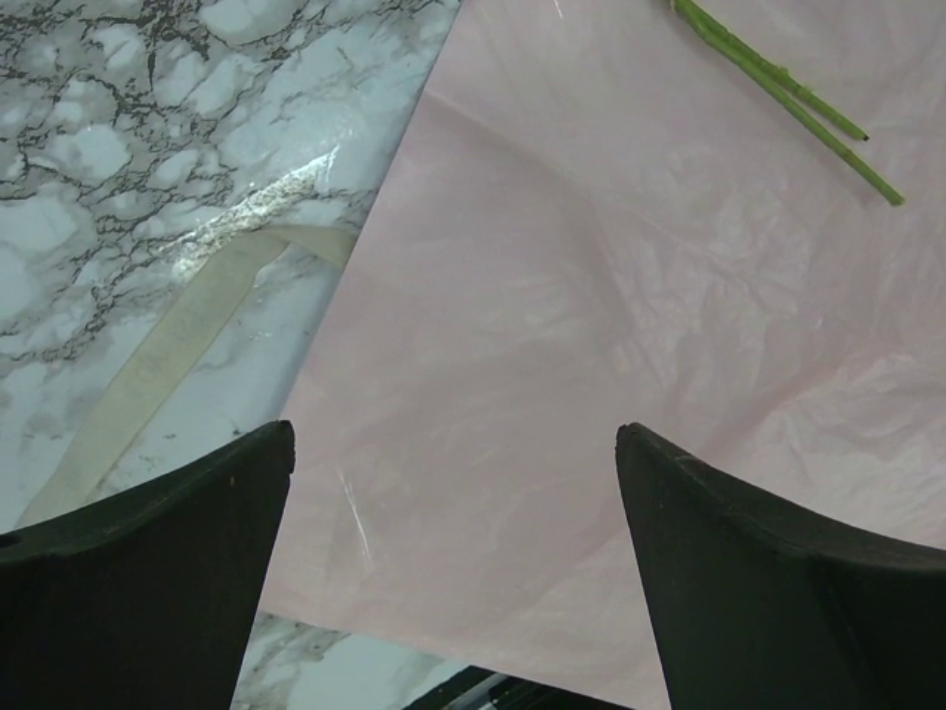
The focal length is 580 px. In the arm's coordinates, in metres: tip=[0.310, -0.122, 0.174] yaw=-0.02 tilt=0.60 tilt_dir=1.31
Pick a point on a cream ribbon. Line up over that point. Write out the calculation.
Cream ribbon: pixel (209, 302)
Spot straight below the gripper: (416, 312)
Error right in the picture ≈ -0.100 m
Error up in the picture ≈ 0.009 m
Picture right, in the arm's axes = (cos(yaw), sin(yaw)) = (cos(-0.02), sin(-0.02)) = (1.000, -0.020)
Picture up, in the arm's axes = (-sin(yaw), cos(yaw)) = (0.020, 1.000)
Move = error right · picture right + error up · picture up = -0.100 · (1.000, -0.020) + 0.009 · (0.020, 1.000) = (-0.100, 0.011) m
Goal = tip + move = (0.310, -0.122) + (-0.100, 0.011) = (0.210, -0.111) m
Distance to move = √((-0.100)² + 0.011²) = 0.101 m
Lined up before the move (within 0.02 m)? 0.101 ≥ 0.02, so no
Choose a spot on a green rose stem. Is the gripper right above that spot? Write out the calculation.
Green rose stem: pixel (770, 77)
Spot straight below the gripper: (416, 312)
Error right in the picture ≈ 0.181 m
Error up in the picture ≈ 0.114 m
Picture right, in the arm's axes = (cos(yaw), sin(yaw)) = (cos(-0.02), sin(-0.02)) = (1.000, -0.020)
Picture up, in the arm's axes = (-sin(yaw), cos(yaw)) = (0.020, 1.000)
Move = error right · picture right + error up · picture up = 0.181 · (1.000, -0.020) + 0.114 · (0.020, 1.000) = (0.183, 0.110) m
Goal = tip + move = (0.310, -0.122) + (0.183, 0.110) = (0.493, -0.012) m
Distance to move = √(0.183² + 0.110²) = 0.214 m
Lined up (within 0.02 m)? 0.214 ≥ 0.02, so no
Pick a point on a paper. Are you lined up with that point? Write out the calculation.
Paper: pixel (609, 240)
Spot straight below the gripper: (416, 312)
Error right in the picture ≈ 0.102 m
Error up in the picture ≈ 0.034 m
Picture right, in the arm's axes = (cos(yaw), sin(yaw)) = (cos(-0.02), sin(-0.02)) = (1.000, -0.020)
Picture up, in the arm's axes = (-sin(yaw), cos(yaw)) = (0.020, 1.000)
Move = error right · picture right + error up · picture up = 0.102 · (1.000, -0.020) + 0.034 · (0.020, 1.000) = (0.103, 0.032) m
Goal = tip + move = (0.310, -0.122) + (0.103, 0.032) = (0.413, -0.090) m
Distance to move = √(0.103² + 0.032²) = 0.108 m
Lined up (within 0.02 m)? 0.108 ≥ 0.02, so no
